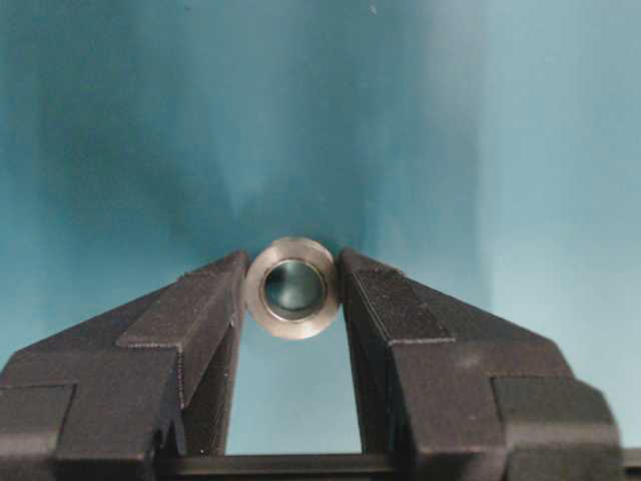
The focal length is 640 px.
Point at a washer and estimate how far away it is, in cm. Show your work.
Location: (293, 289)
Endpoints: (288, 236), (294, 338)
Apparent span = sqrt((294 - 288)^2 + (338 - 236)^2) = 102 px
Real span ≈ 2.5 cm
Distance = focal length * real span / apparent span = 640 * 2.5 / 102 = 15.7 cm
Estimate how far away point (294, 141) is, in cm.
16.3
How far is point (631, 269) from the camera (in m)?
0.169
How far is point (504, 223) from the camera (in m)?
0.167
